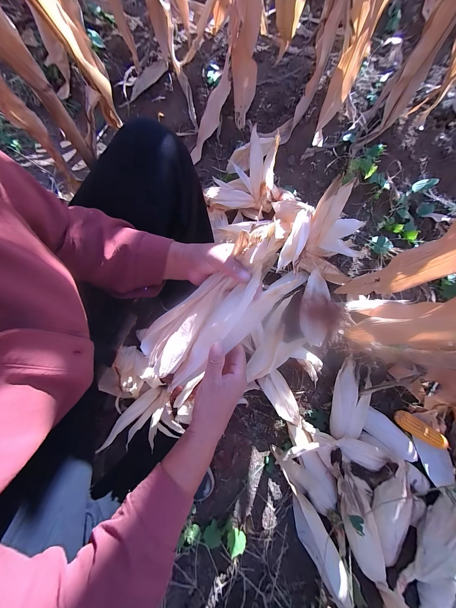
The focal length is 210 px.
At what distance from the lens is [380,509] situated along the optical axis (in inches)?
19.65

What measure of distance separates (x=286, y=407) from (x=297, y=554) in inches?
12.54

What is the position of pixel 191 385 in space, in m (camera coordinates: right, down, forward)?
(-0.102, 0.228, 0.587)

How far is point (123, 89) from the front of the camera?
859 millimetres

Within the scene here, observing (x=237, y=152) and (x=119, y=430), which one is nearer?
(x=119, y=430)

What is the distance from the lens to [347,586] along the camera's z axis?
443 mm

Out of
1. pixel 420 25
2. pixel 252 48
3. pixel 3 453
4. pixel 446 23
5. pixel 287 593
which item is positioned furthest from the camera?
pixel 420 25

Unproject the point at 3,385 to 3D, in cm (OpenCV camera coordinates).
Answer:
(-20.4, 7.4, 19.2)

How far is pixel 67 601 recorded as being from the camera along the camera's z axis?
7.50 inches

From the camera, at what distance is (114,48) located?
0.866 meters

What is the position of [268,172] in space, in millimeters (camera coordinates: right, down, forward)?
(130, -420, 674)

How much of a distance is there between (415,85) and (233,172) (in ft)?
1.995

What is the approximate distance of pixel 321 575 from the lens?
1.587ft

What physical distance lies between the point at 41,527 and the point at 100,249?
0.358 m

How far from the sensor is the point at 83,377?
0.261 m

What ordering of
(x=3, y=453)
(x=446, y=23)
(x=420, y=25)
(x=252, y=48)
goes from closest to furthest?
(x=3, y=453) < (x=446, y=23) < (x=252, y=48) < (x=420, y=25)

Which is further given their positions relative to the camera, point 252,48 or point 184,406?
point 252,48

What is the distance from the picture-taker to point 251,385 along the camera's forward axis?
0.628 meters

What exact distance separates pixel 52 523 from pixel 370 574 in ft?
2.212

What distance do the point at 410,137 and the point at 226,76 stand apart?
718 millimetres

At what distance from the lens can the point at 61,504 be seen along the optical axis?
283 mm

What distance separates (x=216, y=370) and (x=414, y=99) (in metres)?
1.235

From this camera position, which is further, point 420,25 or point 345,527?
point 420,25
